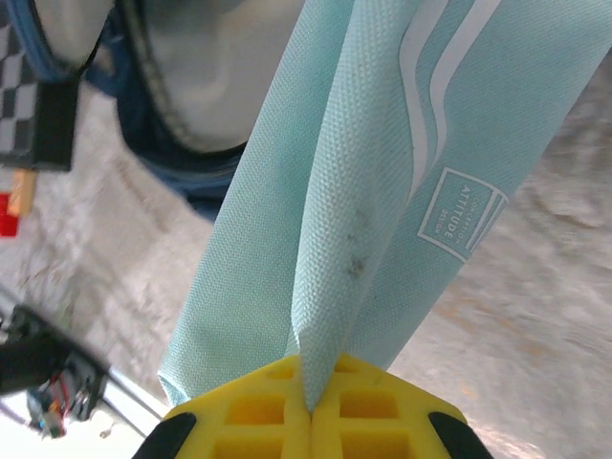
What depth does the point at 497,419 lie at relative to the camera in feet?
0.754

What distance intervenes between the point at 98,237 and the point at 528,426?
448 mm

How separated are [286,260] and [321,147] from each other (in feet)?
0.156

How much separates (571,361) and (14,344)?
0.547 meters

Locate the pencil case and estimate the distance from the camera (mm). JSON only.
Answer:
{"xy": [382, 191], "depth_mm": 82}

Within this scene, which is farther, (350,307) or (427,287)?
(427,287)

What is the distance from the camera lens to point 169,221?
37.8 centimetres

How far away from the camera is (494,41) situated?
130mm

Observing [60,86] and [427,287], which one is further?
[60,86]

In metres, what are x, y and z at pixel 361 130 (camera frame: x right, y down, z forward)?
(0.011, -0.021, 0.079)

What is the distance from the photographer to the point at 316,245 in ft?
0.258

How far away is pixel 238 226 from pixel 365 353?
56 millimetres

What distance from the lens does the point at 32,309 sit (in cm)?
50.9

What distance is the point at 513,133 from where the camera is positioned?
135 millimetres

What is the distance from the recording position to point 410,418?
61mm

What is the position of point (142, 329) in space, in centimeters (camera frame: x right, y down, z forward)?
(-17.6, 10.7, 39.5)

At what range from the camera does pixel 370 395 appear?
2.81 inches

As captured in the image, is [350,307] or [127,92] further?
[127,92]
